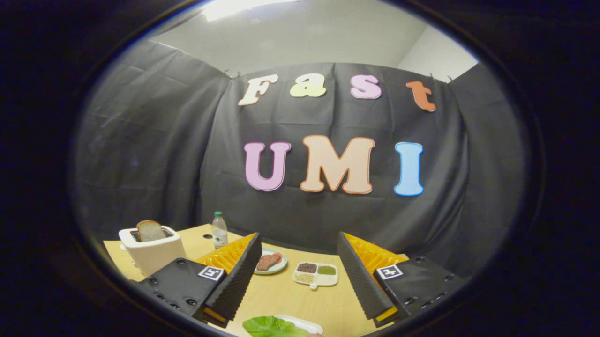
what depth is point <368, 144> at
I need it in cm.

69.3 cm.

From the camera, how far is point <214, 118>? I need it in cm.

97.5 cm.

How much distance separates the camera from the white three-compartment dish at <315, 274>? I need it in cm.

44.1 cm.

